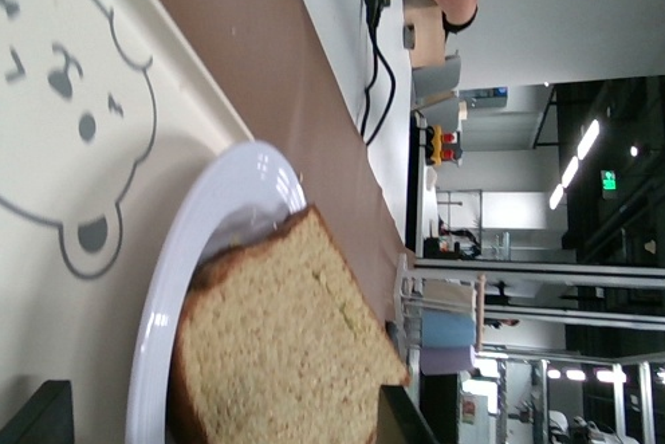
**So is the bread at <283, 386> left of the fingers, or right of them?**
right

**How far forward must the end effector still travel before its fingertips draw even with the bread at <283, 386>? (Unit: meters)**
Still 0.057m.

